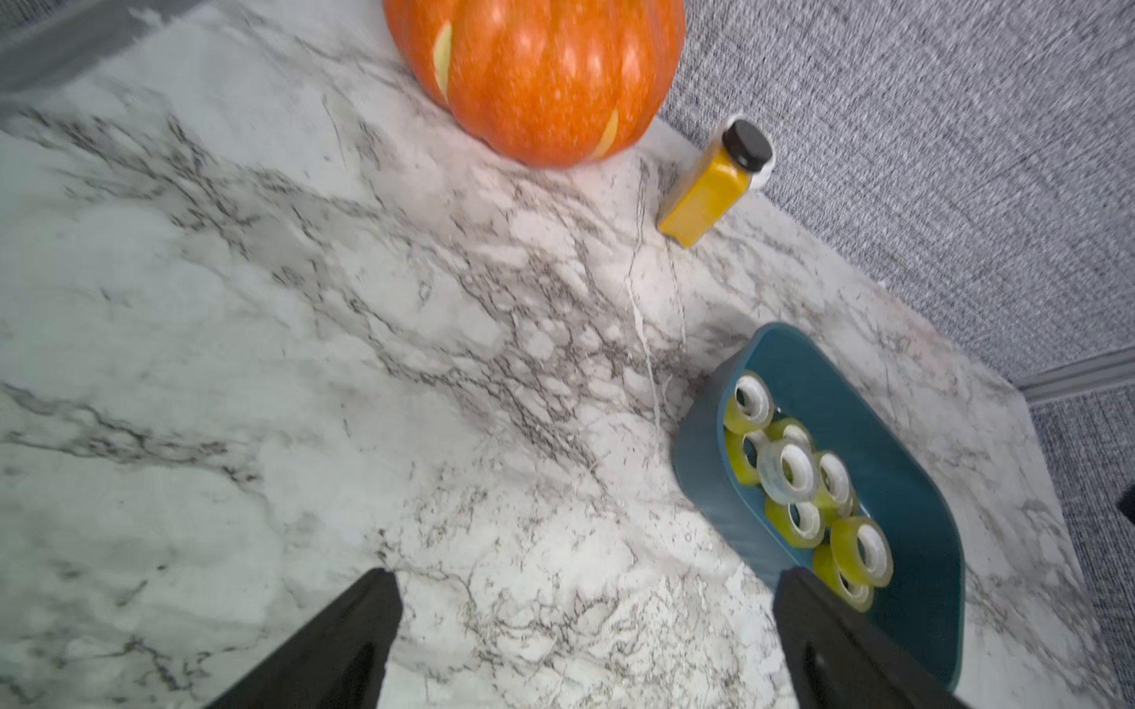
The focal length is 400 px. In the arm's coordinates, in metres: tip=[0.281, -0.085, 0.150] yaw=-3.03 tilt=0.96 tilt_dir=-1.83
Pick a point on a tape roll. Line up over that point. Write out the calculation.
Tape roll: pixel (861, 550)
Where the gripper would land: (458, 561)
Gap right in the image: about 0.311 m
Gap up in the image: about 0.001 m
Image right, in the arm's axes = (cos(yaw), sin(yaw)) = (cos(-3.03), sin(-3.03)) = (-0.994, -0.111)
Image up, in the arm's axes = (-sin(yaw), cos(yaw)) = (0.111, -0.994)
Move = gap right * image right + gap up * image up = 0.311 * (-0.994, -0.111) + 0.001 * (0.111, -0.994) = (-0.309, -0.036) m
Target = tip + move = (0.281, -0.085) + (-0.309, -0.036) = (-0.028, -0.121) m
Length of the move = sqrt((-0.309)^2 + (-0.036)^2) = 0.311 m
Lined up to begin with (within 0.02 m)? 0.311 >= 0.02, so no
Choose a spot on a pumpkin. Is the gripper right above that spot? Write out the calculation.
Pumpkin: pixel (550, 77)
Where the gripper would land: (458, 561)
Gap right in the image: about 0.011 m
Gap up in the image: about 0.261 m
Image right, in the arm's axes = (cos(yaw), sin(yaw)) = (cos(-3.03), sin(-3.03)) = (-0.994, -0.111)
Image up, in the arm's axes = (-sin(yaw), cos(yaw)) = (0.111, -0.994)
Move = gap right * image right + gap up * image up = 0.011 * (-0.994, -0.111) + 0.261 * (0.111, -0.994) = (0.018, -0.261) m
Target = tip + move = (0.281, -0.085) + (0.018, -0.261) = (0.299, -0.346) m
Length of the move = sqrt(0.018^2 + (-0.261)^2) = 0.262 m
Lined up (within 0.02 m)? 0.262 >= 0.02, so no
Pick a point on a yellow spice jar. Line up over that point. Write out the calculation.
Yellow spice jar: pixel (735, 158)
Where the gripper would land: (458, 561)
Gap right in the image: about 0.167 m
Gap up in the image: about 0.270 m
Image right, in the arm's axes = (cos(yaw), sin(yaw)) = (cos(-3.03), sin(-3.03)) = (-0.994, -0.111)
Image up, in the arm's axes = (-sin(yaw), cos(yaw)) = (0.111, -0.994)
Move = gap right * image right + gap up * image up = 0.167 * (-0.994, -0.111) + 0.270 * (0.111, -0.994) = (-0.136, -0.287) m
Target = tip + move = (0.281, -0.085) + (-0.136, -0.287) = (0.145, -0.372) m
Length of the move = sqrt((-0.136)^2 + (-0.287)^2) = 0.318 m
Lined up to begin with (within 0.02 m)? 0.318 >= 0.02, so no
